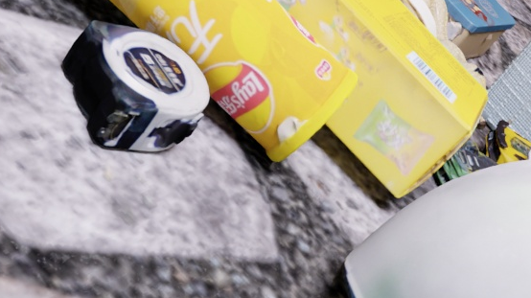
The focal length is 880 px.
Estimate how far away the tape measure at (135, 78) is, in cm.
45.7
